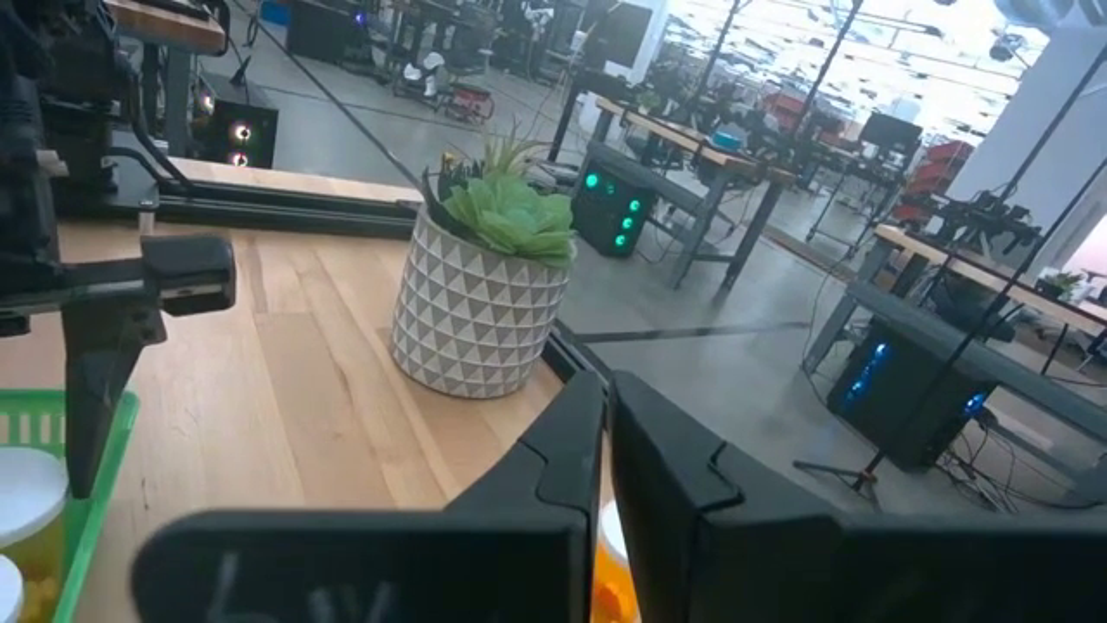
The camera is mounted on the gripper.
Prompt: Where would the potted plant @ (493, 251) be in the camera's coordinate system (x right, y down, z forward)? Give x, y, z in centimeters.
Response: (-4.1, -4.1, 40.0)

